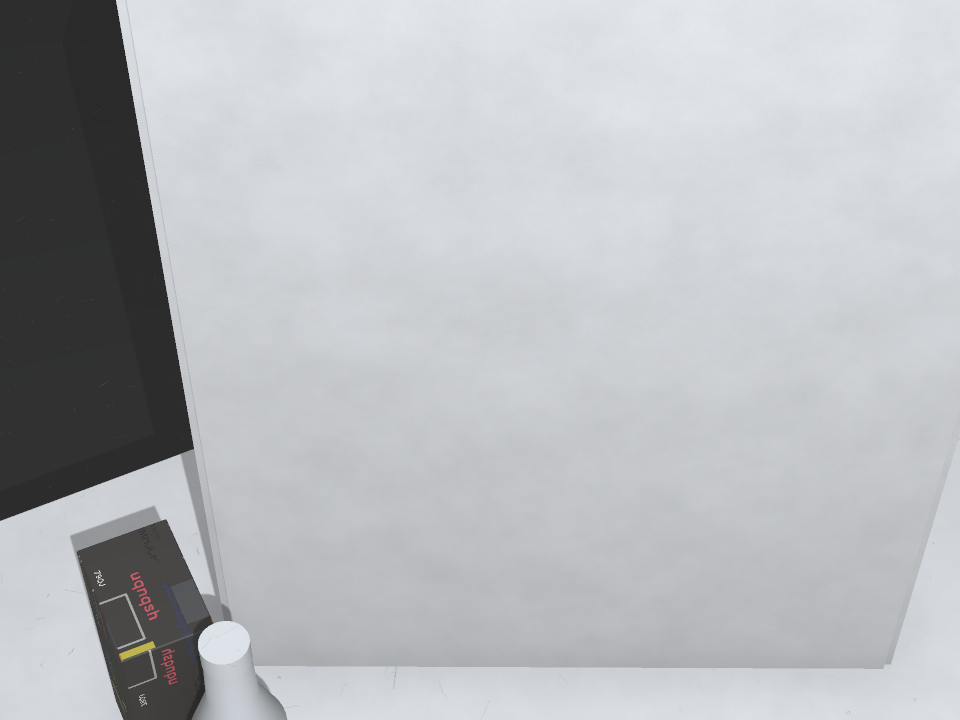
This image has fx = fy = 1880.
**Question:** How far does the box at pixel [147, 622] lie from the point of view of this shot in feet?
**Answer:** around 3.8 feet

**Question:** Distance from the box at pixel [147, 622] to pixel [469, 574] in feet?
**Answer:** around 0.7 feet

**Question:** Give me the range from the camera to pixel [172, 667]. (in feet)
**Answer:** around 3.8 feet

**Question:** From this vantage point, how far off is pixel [222, 543] in feet?
**Answer:** around 4.1 feet

**Question:** what depth is pixel [469, 574] at
(in feet)
**Answer:** around 4.1 feet

